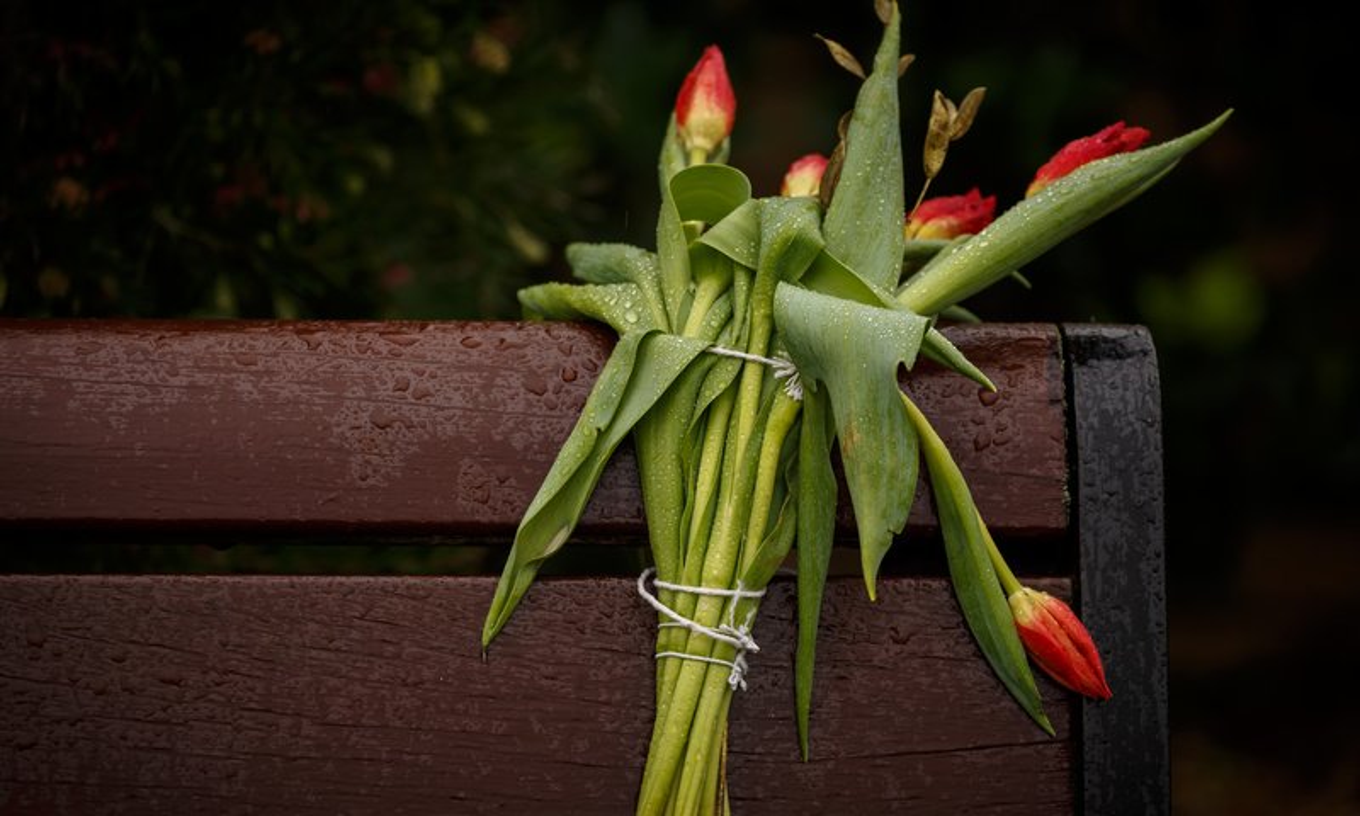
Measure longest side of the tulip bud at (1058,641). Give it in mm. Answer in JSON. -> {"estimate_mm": 57}
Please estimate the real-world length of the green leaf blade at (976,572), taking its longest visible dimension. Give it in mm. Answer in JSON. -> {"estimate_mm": 150}
